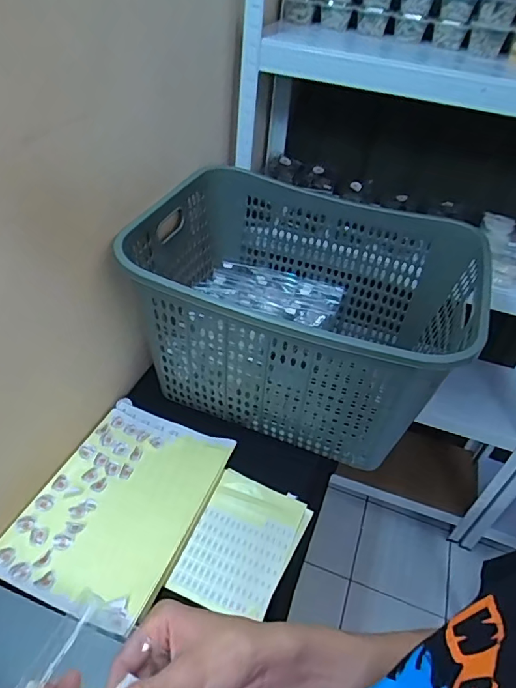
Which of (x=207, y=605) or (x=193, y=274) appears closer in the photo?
(x=207, y=605)

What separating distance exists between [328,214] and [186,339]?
16.90 inches

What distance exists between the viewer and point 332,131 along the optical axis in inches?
42.55

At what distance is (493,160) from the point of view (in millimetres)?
1011

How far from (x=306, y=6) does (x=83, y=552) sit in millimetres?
1156

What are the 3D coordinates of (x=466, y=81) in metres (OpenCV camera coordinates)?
(0.372, -0.469, 0.843)

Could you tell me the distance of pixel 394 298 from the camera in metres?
1.020

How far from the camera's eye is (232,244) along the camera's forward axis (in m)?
1.069

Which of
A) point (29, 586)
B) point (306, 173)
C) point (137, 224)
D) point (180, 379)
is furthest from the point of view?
point (306, 173)

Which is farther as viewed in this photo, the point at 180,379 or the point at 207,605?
the point at 180,379

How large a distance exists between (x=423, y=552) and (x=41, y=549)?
4.380ft

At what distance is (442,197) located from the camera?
120.1cm

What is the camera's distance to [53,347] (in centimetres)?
81.6

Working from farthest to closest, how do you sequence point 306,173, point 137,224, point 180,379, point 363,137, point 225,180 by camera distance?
point 306,173, point 363,137, point 225,180, point 180,379, point 137,224

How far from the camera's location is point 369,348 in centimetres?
61.6

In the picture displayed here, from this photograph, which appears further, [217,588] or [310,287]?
[310,287]

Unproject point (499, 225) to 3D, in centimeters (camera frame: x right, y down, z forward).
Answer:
(59.9, -29.3, 117.3)

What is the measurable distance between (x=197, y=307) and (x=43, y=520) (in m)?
0.399

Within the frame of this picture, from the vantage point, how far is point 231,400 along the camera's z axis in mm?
831

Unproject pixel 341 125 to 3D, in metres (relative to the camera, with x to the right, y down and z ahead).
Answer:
(0.185, -0.482, 1.043)

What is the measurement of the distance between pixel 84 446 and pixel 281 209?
0.615 metres

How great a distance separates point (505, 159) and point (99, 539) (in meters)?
1.065

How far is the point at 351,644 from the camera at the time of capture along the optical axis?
1.329 feet
